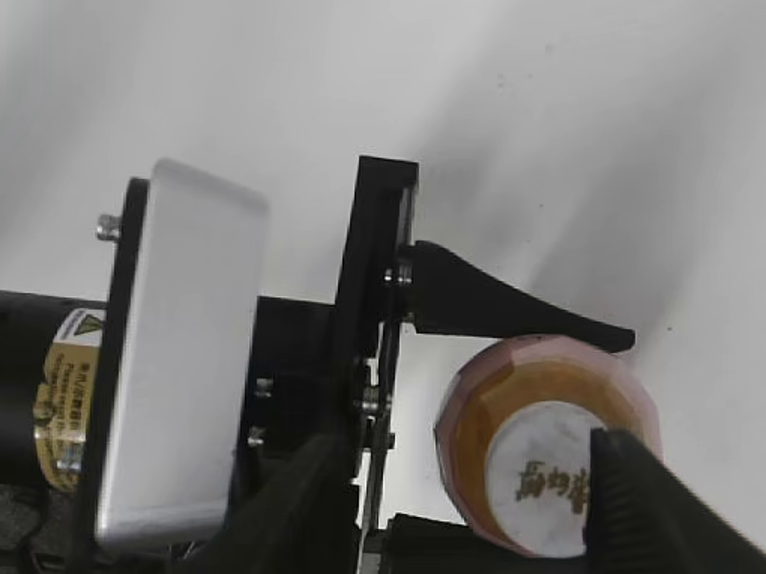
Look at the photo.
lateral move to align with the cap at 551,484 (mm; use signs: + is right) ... 16
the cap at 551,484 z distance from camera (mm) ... 142
